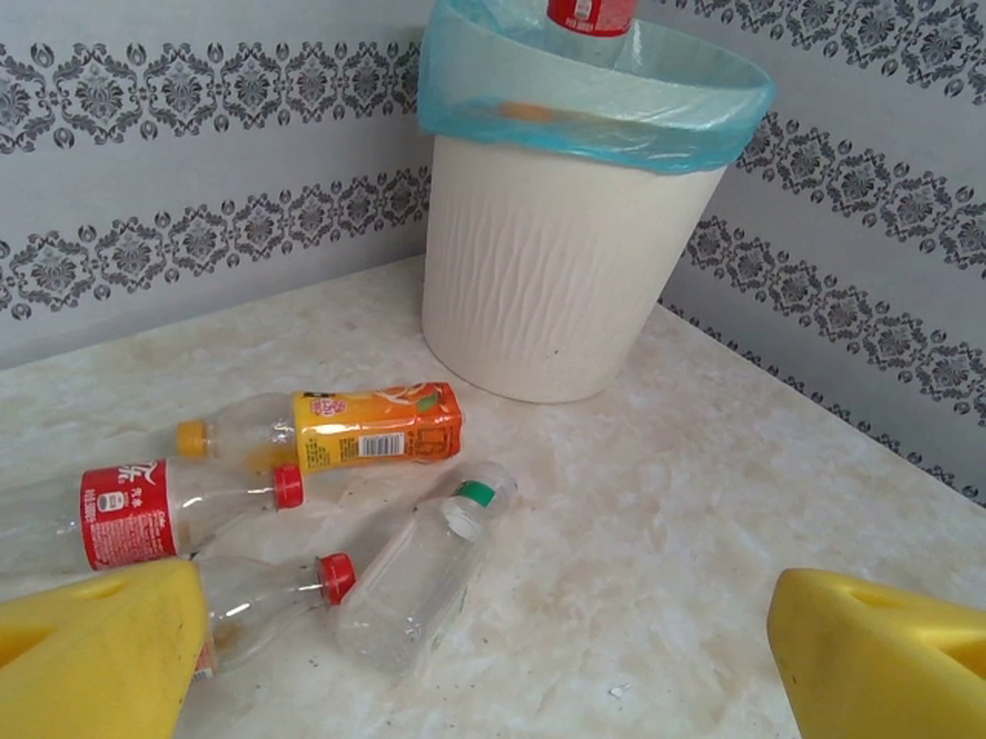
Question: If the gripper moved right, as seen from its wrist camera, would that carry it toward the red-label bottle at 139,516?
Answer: No

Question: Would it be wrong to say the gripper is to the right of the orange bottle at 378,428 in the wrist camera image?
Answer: No

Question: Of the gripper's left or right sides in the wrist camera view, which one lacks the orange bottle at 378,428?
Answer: Right

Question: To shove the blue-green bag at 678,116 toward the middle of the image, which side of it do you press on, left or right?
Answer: Right

